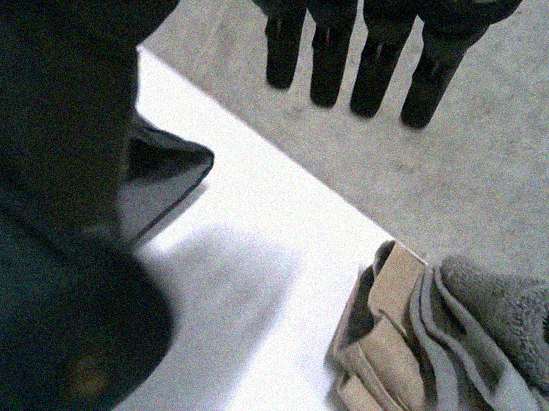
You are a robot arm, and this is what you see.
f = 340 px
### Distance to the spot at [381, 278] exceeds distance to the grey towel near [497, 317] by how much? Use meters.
0.090 m

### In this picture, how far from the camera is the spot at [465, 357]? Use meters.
0.204 m

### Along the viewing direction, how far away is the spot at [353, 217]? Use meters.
0.569 m

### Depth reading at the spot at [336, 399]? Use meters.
0.234 m

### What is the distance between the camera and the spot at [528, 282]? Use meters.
0.205 m

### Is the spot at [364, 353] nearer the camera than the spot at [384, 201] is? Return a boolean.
true

